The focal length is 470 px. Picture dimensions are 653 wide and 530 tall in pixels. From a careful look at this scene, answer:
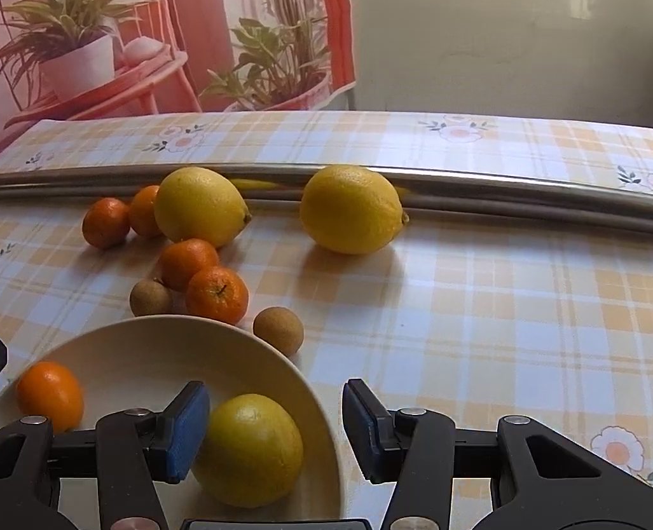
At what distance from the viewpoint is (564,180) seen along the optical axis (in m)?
0.340

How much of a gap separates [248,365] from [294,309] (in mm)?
60

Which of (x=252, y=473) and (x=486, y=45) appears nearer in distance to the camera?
(x=252, y=473)

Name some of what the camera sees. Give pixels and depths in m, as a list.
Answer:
- yellow-green citrus (247, 450): 0.145 m
- metal pole (488, 202): 0.303 m
- cream plate (145, 343): 0.239 m

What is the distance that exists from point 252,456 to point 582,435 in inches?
6.16

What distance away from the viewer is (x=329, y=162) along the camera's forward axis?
39.1cm

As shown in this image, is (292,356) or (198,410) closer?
(198,410)

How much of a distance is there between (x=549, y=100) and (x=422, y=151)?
1.138 metres

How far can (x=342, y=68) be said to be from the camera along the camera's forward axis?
1.177m

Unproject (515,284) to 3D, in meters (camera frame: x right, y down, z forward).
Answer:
(0.113, 0.011, 0.269)

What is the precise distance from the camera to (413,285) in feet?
0.914

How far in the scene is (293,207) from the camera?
1.138 feet

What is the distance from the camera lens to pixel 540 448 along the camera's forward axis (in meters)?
0.080

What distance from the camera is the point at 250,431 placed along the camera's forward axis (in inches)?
5.81

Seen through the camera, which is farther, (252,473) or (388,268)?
(388,268)

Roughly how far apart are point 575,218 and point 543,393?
134mm

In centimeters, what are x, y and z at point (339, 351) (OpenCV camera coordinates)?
(0.7, 4.5, 24.9)

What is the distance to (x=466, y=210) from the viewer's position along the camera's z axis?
310 mm
